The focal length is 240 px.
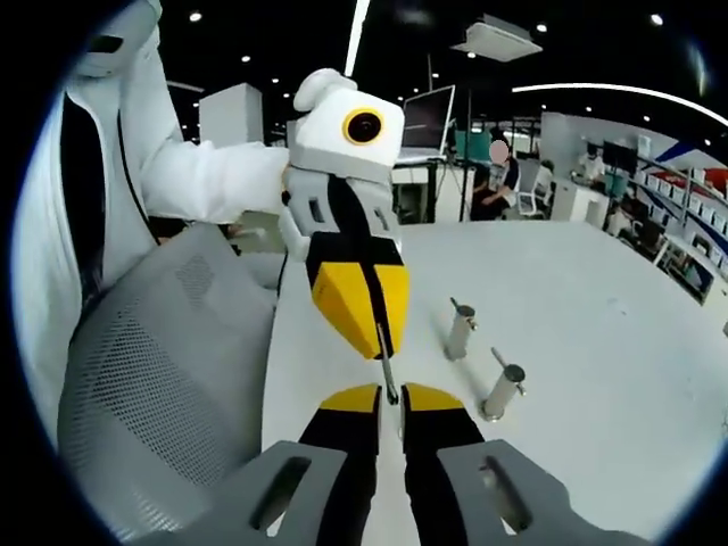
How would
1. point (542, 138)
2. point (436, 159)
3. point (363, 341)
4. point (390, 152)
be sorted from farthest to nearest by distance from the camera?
point (542, 138)
point (436, 159)
point (390, 152)
point (363, 341)

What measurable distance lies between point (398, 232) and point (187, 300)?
23.0 centimetres

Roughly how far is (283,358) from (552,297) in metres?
0.424

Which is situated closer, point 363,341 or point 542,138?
point 363,341

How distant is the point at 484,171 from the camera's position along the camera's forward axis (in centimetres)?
210.8

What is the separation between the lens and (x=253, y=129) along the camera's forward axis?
3301 millimetres

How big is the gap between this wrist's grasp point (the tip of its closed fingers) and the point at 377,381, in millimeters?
117

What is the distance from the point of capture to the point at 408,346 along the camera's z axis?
0.901ft

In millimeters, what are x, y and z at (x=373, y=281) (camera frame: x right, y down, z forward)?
(-3, 1, 128)

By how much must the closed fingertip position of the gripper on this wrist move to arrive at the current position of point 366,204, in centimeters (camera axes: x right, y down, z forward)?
(-1.2, -11.4, 3.8)

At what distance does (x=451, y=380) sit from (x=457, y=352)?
0.107ft

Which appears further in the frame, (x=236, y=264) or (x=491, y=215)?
(x=491, y=215)

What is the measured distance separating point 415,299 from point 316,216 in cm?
24.3

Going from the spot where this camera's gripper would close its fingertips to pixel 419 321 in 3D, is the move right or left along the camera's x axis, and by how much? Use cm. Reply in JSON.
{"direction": "right", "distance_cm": 4.9}

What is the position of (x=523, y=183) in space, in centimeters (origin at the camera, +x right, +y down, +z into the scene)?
(152.0, -99.9, 207.1)

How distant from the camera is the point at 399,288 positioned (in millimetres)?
128

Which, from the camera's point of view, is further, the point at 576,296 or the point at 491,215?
the point at 491,215

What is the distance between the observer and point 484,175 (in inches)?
83.33

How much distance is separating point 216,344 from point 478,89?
220.4 centimetres

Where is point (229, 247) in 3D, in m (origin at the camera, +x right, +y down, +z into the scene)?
(-0.210, -0.044, 0.293)

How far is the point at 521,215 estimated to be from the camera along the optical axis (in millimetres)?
2087

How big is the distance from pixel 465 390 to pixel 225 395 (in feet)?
0.822

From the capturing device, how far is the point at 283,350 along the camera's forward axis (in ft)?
0.879

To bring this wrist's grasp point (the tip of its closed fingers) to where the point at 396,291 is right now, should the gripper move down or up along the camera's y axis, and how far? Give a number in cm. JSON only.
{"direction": "up", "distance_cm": 5.5}

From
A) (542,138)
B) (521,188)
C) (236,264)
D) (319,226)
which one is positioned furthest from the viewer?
(542,138)

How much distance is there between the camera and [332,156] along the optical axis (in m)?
0.147

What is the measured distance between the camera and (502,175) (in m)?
1.945
